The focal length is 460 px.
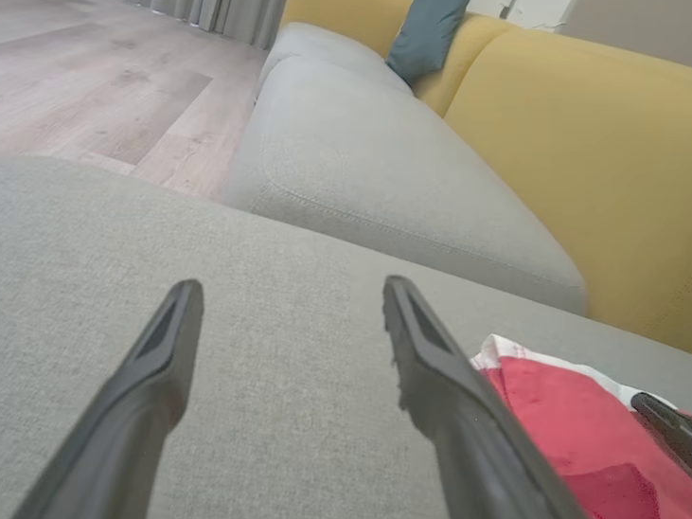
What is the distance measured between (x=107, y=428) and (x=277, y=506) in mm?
162

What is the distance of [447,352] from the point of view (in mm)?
84

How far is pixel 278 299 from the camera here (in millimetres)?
321

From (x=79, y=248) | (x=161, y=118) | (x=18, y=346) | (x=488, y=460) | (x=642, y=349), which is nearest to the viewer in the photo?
(x=488, y=460)

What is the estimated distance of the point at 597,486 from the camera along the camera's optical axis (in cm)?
24.3

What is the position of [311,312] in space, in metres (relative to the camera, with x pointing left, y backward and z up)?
(0.024, -0.324, -0.037)

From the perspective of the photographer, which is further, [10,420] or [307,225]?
[307,225]

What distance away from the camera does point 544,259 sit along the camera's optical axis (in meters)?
0.731

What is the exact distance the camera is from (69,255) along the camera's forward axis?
0.926ft

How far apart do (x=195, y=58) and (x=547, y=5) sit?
1.705m

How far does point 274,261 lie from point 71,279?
152mm

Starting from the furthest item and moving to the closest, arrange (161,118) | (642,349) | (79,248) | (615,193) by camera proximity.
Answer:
(161,118) > (615,193) > (642,349) > (79,248)

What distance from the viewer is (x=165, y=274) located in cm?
29.9

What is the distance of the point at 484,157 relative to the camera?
4.153ft

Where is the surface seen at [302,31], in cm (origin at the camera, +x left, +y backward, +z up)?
(20.4, -213.1, 106.6)

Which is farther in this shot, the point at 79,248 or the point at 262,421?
the point at 79,248

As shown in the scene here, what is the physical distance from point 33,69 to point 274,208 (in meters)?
1.443

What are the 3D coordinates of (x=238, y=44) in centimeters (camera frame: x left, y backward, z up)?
(78.4, -327.1, 157.3)

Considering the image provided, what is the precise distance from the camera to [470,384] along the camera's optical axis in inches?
3.05

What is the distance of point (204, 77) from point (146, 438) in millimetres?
2417

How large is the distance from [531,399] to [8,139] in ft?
4.156

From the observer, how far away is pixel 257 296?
31.7 cm

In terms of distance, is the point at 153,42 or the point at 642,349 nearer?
the point at 642,349
